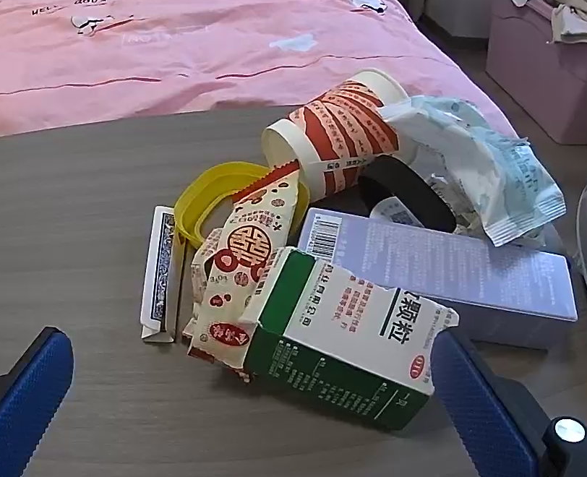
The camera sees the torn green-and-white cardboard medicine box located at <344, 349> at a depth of 0.172 m.
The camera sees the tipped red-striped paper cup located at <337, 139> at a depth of 0.250 m.
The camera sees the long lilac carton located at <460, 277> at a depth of 0.208 m.
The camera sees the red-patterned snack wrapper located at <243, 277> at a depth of 0.208 m.
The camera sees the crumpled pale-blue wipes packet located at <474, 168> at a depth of 0.220 m.
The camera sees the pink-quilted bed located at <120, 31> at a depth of 0.695 m.
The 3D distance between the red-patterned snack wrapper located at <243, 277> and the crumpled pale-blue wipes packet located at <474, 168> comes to 0.132 m.
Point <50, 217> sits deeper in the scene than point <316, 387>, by 0.087 m.
